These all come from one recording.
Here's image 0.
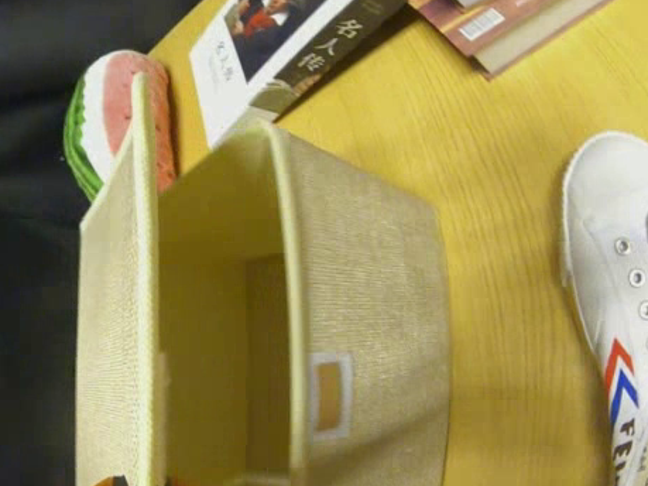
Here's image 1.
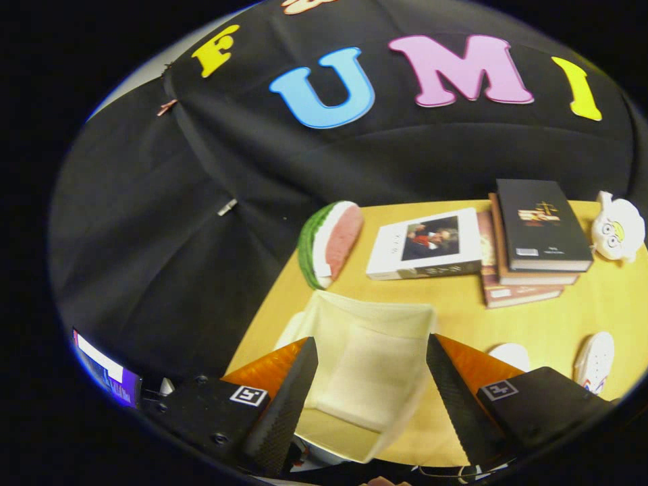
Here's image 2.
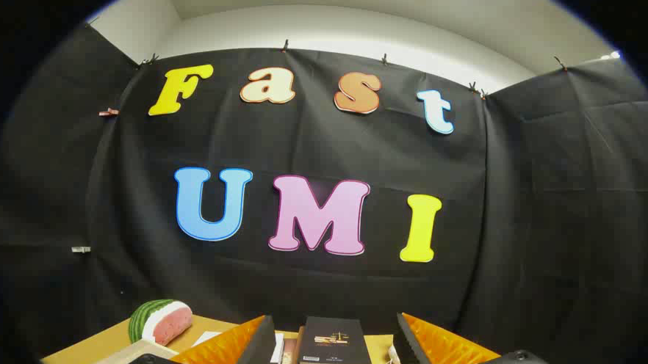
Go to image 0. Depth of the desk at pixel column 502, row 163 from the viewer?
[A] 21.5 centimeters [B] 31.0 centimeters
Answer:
B
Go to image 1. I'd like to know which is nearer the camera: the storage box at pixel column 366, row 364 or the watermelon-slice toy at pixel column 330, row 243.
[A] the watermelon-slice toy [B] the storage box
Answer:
B
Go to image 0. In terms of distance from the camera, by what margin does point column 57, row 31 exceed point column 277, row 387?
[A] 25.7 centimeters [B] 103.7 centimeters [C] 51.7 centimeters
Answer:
A
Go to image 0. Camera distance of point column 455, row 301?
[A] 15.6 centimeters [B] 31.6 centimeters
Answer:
B
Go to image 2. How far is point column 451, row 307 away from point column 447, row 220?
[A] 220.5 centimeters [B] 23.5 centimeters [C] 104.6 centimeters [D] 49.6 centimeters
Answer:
D
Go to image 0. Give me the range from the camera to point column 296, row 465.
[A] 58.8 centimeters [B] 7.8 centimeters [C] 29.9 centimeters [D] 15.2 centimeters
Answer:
D
